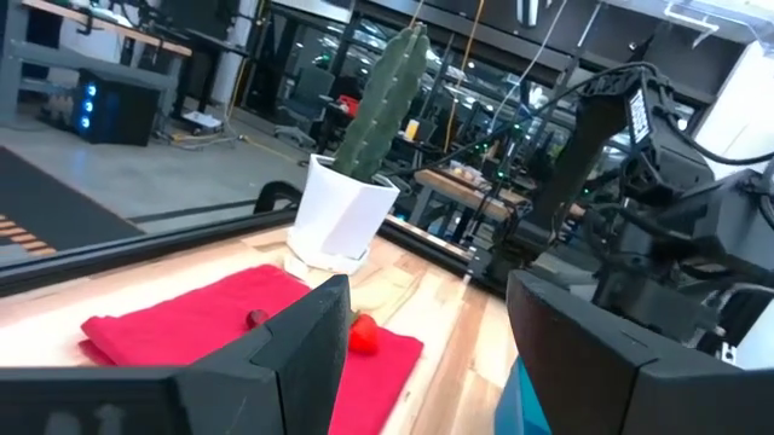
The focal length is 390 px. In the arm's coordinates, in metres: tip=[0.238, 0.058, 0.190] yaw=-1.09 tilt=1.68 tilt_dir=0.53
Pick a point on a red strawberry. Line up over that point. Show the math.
Red strawberry: at (364, 328)
Spot straight below the gripper: below the picture
Error right in the picture: about 0.028 m
Error up in the picture: about 0.276 m
Picture right, in the arm's axes = (cos(yaw), sin(yaw)) = (cos(-1.09), sin(-1.09)) = (0.462, -0.887)
Picture up, in the arm's axes = (-sin(yaw), cos(yaw)) = (0.887, 0.462)
Move = error right * picture right + error up * picture up = 0.028 * (0.462, -0.887) + 0.276 * (0.887, 0.462) = (0.258, 0.103) m
New position = tip + move = (0.238, 0.058) + (0.258, 0.103) = (0.496, 0.161) m
Length of the move = sqrt(0.258^2 + 0.103^2) = 0.278 m
Lined up already (within 0.02 m)? 0.278 >= 0.02, so no
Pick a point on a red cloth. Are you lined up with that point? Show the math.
Red cloth: at (171, 332)
Spot straight below the gripper: below the picture
Error right in the picture: about -0.133 m
Error up in the picture: about 0.200 m
Picture right, in the arm's axes = (cos(yaw), sin(yaw)) = (cos(-1.09), sin(-1.09)) = (0.462, -0.887)
Picture up, in the arm's axes = (-sin(yaw), cos(yaw)) = (0.887, 0.462)
Move = error right * picture right + error up * picture up = -0.133 * (0.462, -0.887) + 0.200 * (0.887, 0.462) = (0.116, 0.210) m
New position = tip + move = (0.238, 0.058) + (0.116, 0.210) = (0.354, 0.268) m
Length of the move = sqrt(0.116^2 + 0.210^2) = 0.240 m
Lined up (within 0.02 m)? 0.240 >= 0.02, so no
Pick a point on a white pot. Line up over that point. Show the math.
White pot: at (345, 207)
Spot straight below the gripper: below the picture
Error right in the picture: about -0.045 m
Error up in the picture: about 0.427 m
Picture right, in the arm's axes = (cos(yaw), sin(yaw)) = (cos(-1.09), sin(-1.09)) = (0.462, -0.887)
Picture up, in the arm's axes = (-sin(yaw), cos(yaw)) = (0.887, 0.462)
Move = error right * picture right + error up * picture up = -0.045 * (0.462, -0.887) + 0.427 * (0.887, 0.462) = (0.358, 0.237) m
New position = tip + move = (0.238, 0.058) + (0.358, 0.237) = (0.596, 0.295) m
Length of the move = sqrt(0.358^2 + 0.237^2) = 0.429 m
Lined up already (within 0.02 m)? 0.429 >= 0.02, so no
